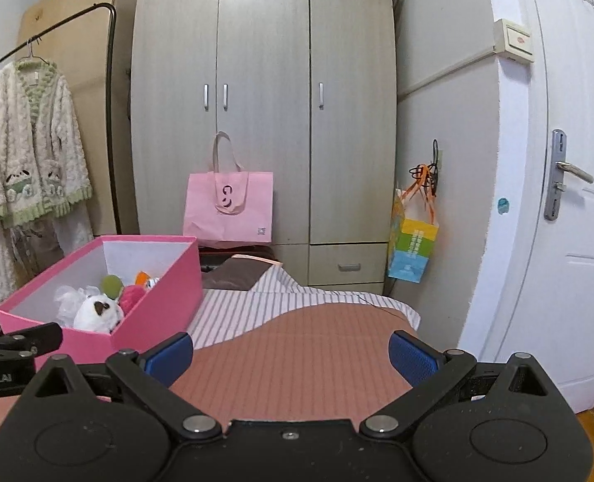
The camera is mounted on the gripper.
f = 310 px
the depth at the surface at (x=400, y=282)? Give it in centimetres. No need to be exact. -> 124 centimetres or so.
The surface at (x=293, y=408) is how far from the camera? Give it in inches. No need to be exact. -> I'd estimate 12 inches.
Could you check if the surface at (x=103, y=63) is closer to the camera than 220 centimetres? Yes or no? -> Yes
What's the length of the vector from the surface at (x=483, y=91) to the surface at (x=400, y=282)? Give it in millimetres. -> About 855 millimetres.
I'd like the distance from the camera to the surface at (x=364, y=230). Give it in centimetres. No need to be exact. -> Close to 129 centimetres.
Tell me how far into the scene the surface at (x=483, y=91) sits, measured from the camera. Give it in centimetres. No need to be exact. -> I'd estimate 58 centimetres.
